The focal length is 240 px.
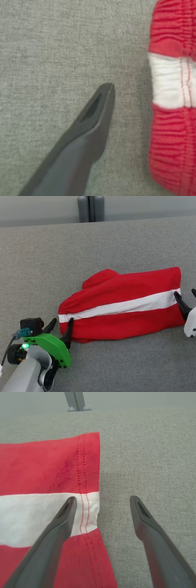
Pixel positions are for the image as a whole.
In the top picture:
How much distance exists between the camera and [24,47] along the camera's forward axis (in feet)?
0.410

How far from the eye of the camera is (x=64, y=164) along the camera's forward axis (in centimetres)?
7.5

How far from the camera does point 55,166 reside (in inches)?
2.92

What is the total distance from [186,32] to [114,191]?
2.89 inches

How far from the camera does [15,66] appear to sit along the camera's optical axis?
0.121 m

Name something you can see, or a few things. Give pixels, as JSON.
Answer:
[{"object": "waistband", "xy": [176, 77]}]

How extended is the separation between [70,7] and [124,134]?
80 mm

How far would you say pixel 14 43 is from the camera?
0.411ft

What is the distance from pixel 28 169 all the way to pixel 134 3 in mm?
110

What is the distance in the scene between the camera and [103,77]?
0.401 ft

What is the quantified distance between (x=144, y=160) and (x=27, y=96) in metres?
0.061

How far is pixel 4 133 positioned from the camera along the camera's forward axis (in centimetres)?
10.9

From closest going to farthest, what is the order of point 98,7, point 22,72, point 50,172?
point 50,172 → point 22,72 → point 98,7

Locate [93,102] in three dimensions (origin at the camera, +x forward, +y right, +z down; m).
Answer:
(0.093, -0.001, 0.002)

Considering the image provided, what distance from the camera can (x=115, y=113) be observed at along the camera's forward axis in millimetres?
116

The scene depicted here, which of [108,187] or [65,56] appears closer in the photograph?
[108,187]

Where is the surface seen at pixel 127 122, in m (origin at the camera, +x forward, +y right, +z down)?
(0.115, 0.015, 0.012)

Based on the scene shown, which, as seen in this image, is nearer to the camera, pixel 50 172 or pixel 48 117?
pixel 50 172
